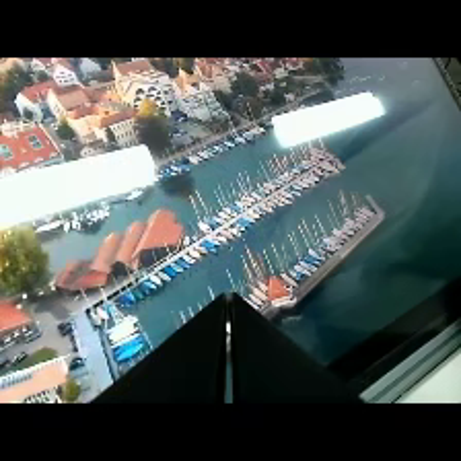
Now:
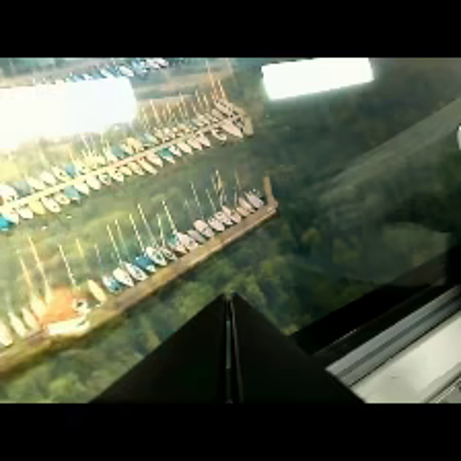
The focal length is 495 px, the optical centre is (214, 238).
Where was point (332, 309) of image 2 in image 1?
[339, 354]
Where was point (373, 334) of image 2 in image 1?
[382, 372]
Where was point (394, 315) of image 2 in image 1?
[401, 353]
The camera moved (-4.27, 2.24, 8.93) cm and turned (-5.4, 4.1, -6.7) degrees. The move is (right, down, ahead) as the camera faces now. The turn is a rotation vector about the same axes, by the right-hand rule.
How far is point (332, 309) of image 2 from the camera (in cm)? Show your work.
Match in image 1: (339, 354)
Lens distortion: small
Without the rotation = (339, 354) rotated by (5.4, -4.1, 6.7) degrees = (289, 316)
Parallax in x = 289 − 332 = -43 px
Pixels from centre = 289 − 214 = 75 px
Depth = (focal length × move right − pixels from centre × move ahead) ÷ parallax = (495 × (-4.27) − 75 × 8.93) ÷ (-43) = (-2113.65 − 669.75) ÷ (-43) = -2783.4 ÷ (-43) = 64.7 cm
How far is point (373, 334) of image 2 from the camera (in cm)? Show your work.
Match in image 1: (382, 372)
Lens distortion: small
Without the rotation = (382, 372) rotated by (5.4, -4.1, 6.7) degrees = (327, 337)
Parallax in x = 327 − 373 = -46 px
Pixels from centre = 327 − 214 = 113 px
Depth = (focal length × move right − pixels from centre × move ahead) ÷ parallax = (495 × (-4.27) − 113 × 8.93) ÷ (-46) = (-2113.65 − 1009.09) ÷ (-46) = -3122.74 ÷ (-46) = 67.9 cm
